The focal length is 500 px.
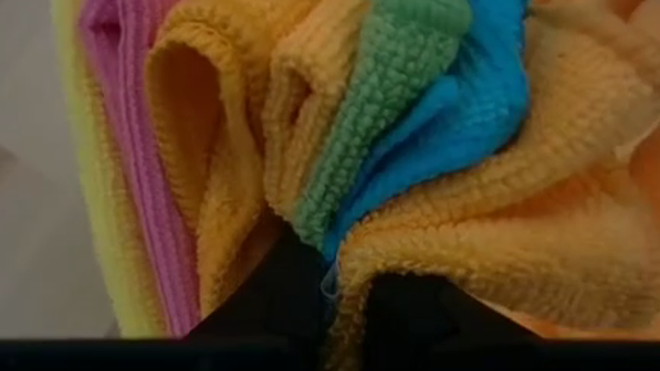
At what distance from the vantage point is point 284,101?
0.290 feet

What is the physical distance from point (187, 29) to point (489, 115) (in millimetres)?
56

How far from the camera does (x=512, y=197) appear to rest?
8.9 cm

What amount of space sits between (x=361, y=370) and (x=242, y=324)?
3.4 centimetres

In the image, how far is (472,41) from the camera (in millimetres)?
94

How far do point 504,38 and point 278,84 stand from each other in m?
0.04

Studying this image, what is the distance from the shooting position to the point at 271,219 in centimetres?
10.0

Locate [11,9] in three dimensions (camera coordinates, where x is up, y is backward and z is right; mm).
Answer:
(70, -182, -127)

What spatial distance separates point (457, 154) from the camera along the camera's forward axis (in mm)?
86

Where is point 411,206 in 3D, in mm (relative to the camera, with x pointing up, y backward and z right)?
(-4, -87, 14)

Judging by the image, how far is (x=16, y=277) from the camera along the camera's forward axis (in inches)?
7.09

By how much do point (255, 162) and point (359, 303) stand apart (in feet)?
0.11

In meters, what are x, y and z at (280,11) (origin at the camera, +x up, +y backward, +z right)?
(0.032, -0.090, -0.009)

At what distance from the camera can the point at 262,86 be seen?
3.54 inches

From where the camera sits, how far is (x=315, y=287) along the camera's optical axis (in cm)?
7.2

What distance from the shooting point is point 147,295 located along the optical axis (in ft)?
0.37

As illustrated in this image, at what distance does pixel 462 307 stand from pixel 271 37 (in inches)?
2.18

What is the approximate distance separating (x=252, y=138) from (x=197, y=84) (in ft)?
0.05
